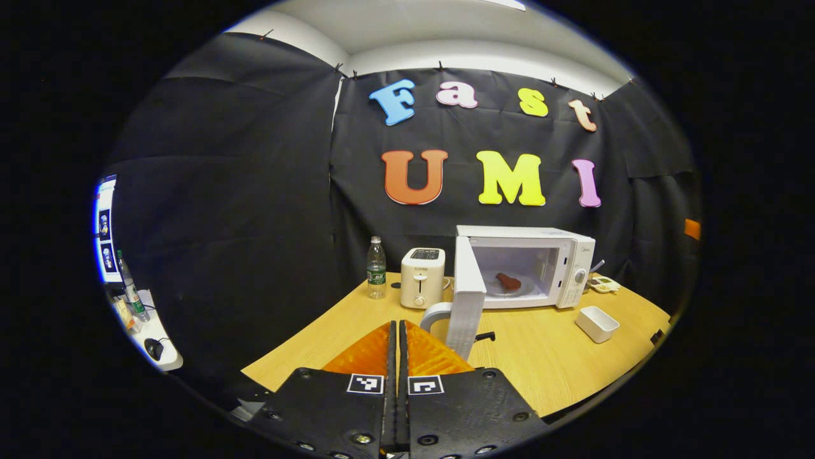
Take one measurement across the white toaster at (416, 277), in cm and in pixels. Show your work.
True size ~ 11.0 cm
Opposite edges: (401, 277), (443, 279)
Apparent size = sqrt((443 - 401)**2 + (279 - 277)**2) = 42 px
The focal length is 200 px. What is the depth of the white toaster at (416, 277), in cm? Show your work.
Distance from the camera = focal length * true size / apparent size = 200 * 11.0 / 42 = 52.4 cm
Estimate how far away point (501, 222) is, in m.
0.840
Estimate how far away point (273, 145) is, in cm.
60.0
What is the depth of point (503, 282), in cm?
54.3
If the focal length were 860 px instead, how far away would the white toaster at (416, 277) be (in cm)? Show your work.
Distance from the camera = focal length * true size / apparent size = 860 * 11.0 / 42 = 225.2 cm
